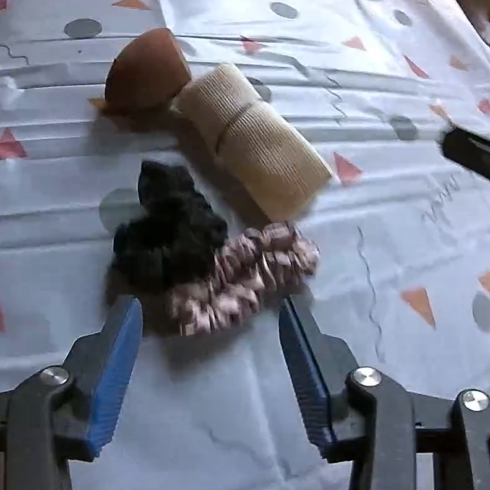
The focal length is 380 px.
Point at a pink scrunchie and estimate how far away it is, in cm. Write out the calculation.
Position in the image: (257, 262)
Edges: (220, 248), (261, 307)
Size in pixels = √((261 - 220)² + (307 - 248)²) = 72 px
Physical size ≈ 3.5 cm
Distance from the camera = focal length × physical size / size in pixels = 380 × 3.5 / 72 = 18.5 cm
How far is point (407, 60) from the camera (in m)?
0.36
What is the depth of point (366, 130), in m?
0.28
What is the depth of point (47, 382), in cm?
6.8
